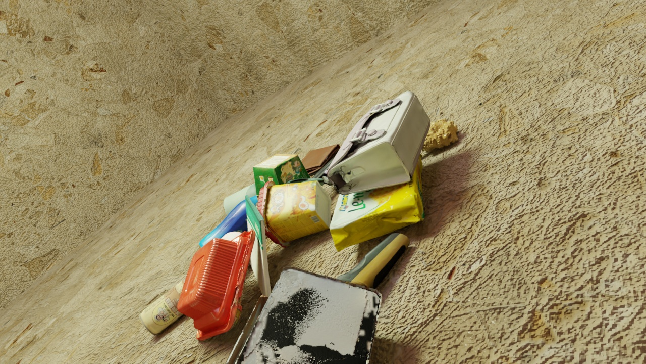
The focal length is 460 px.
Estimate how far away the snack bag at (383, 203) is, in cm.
82.3
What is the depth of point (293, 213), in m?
0.874
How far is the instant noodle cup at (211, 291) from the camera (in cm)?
81.9
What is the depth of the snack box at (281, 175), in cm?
107.7
